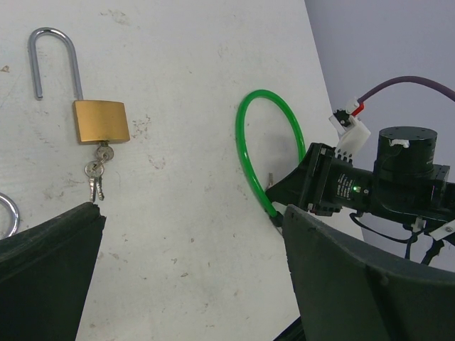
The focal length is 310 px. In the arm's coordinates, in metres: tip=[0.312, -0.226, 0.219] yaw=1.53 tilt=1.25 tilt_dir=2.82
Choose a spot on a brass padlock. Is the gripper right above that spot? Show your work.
Brass padlock: pixel (101, 121)
Going straight down, the gripper lands at: (60, 231)
Gap right in the picture ~ 0.022 m
Gap up in the picture ~ 0.119 m
Picture right, in the arm's axes = (cos(yaw), sin(yaw)) = (cos(1.53), sin(1.53)) = (0.041, 0.999)
Picture up, in the arm's axes = (-sin(yaw), cos(yaw)) = (-0.999, 0.041)
Move = gap right * picture right + gap up * picture up = 0.022 * (0.041, 0.999) + 0.119 * (-0.999, 0.041) = (-0.118, 0.027) m
Goal = tip + move = (0.312, -0.226) + (-0.118, 0.027) = (0.194, -0.199) m
Length of the move = sqrt((-0.118)**2 + 0.027**2) = 0.121 m
Lined up (within 0.02 m)? 0.121 >= 0.02, so no
